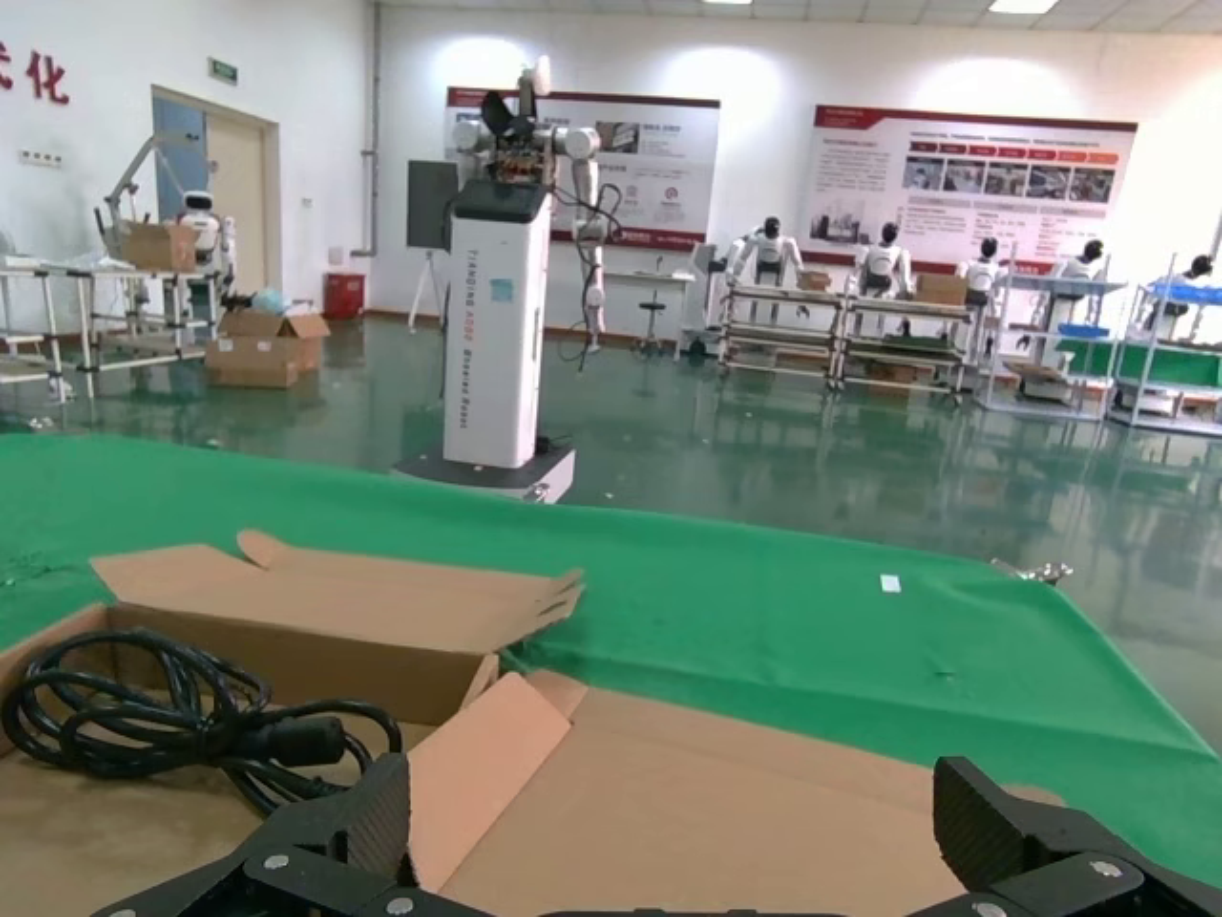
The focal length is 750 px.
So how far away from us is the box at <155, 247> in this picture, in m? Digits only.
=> 4.68
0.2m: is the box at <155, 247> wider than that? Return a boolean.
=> true
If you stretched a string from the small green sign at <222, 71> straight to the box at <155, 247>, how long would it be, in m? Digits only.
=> 1.86
